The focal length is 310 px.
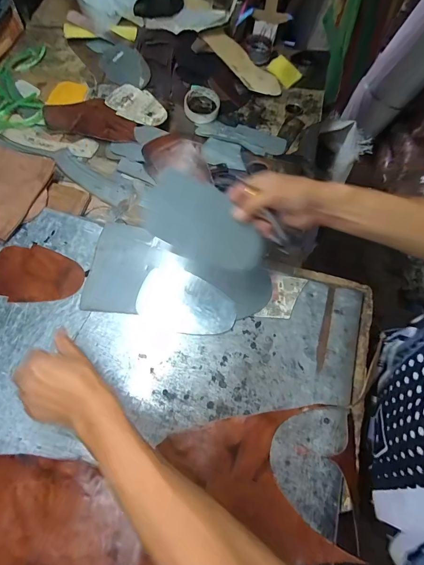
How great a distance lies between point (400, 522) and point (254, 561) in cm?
19.8

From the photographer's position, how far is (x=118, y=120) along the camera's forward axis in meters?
0.68

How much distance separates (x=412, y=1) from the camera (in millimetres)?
1684

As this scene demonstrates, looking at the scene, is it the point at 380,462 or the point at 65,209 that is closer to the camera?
the point at 380,462

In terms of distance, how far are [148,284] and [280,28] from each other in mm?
832

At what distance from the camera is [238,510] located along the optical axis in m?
0.41

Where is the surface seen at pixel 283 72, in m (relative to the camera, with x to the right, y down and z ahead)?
(0.189, -0.563, 0.808)

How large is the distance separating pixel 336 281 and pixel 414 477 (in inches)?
10.83

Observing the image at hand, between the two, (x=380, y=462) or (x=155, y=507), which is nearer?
(x=155, y=507)

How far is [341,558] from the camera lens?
0.40 m

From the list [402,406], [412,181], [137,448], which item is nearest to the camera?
[137,448]

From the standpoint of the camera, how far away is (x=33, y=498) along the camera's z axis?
0.40 metres

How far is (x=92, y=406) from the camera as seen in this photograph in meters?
0.32

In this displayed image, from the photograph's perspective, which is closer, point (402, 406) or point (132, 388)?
point (402, 406)

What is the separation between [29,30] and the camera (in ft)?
2.66

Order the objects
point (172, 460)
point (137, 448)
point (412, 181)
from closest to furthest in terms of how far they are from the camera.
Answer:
point (137, 448) → point (172, 460) → point (412, 181)

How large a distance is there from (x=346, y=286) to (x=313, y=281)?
0.175ft

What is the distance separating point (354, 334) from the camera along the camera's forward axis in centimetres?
49.5

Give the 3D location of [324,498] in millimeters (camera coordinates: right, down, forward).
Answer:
(139, 270, 417)

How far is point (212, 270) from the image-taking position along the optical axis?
0.53 meters

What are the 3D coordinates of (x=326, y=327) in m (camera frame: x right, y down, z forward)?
(0.175, 0.068, 0.497)

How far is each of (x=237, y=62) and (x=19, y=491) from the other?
966mm

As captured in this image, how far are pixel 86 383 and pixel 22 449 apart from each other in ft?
0.59
